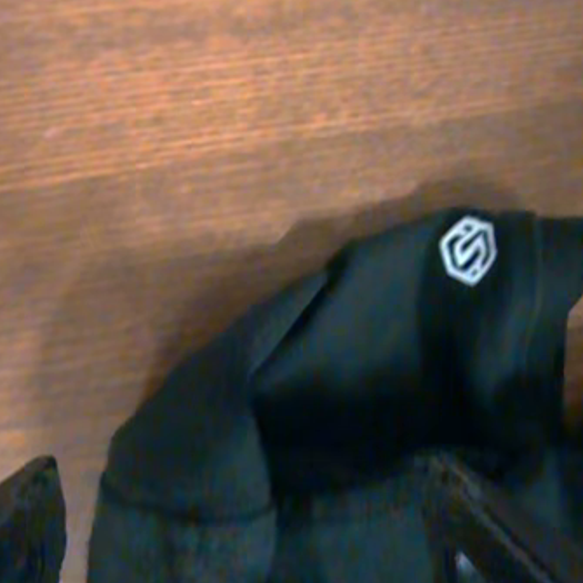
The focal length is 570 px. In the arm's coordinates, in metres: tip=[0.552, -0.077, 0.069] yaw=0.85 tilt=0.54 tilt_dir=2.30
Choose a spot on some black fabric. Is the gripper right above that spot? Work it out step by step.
Black fabric: at (392, 364)
Spot straight below the gripper: (226, 416)
Offset right in the picture: about 0.049 m
Offset up in the picture: about 0.016 m
Picture right, in the arm's axes = (cos(yaw), sin(yaw)) = (cos(0.85), sin(0.85)) = (0.660, 0.751)
Picture up, in the arm's axes = (-sin(yaw), cos(yaw)) = (-0.751, 0.660)
Move = offset right * picture right + offset up * picture up = 0.049 * (0.660, 0.751) + 0.016 * (-0.751, 0.660) = (0.020, 0.047) m
New position = tip + move = (0.552, -0.077) + (0.020, 0.047) = (0.572, -0.030) m
Distance to move = sqrt(0.020^2 + 0.047^2) = 0.051 m
Lined up (within 0.02 m)? 0.051 >= 0.02, so no
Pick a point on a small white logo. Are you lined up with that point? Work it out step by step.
Small white logo: at (469, 251)
Spot straight below the gripper: (226, 416)
Offset right in the picture: about 0.068 m
Offset up in the picture: about 0.049 m
Picture right, in the arm's axes = (cos(yaw), sin(yaw)) = (cos(0.85), sin(0.85)) = (0.660, 0.751)
Picture up, in the arm's axes = (-sin(yaw), cos(yaw)) = (-0.751, 0.660)
Move = offset right * picture right + offset up * picture up = 0.068 * (0.660, 0.751) + 0.049 * (-0.751, 0.660) = (0.008, 0.083) m
New position = tip + move = (0.552, -0.077) + (0.008, 0.083) = (0.560, 0.006) m
Distance to move = sqrt(0.008^2 + 0.083^2) = 0.083 m
Lined up (within 0.02 m)? 0.083 >= 0.02, so no
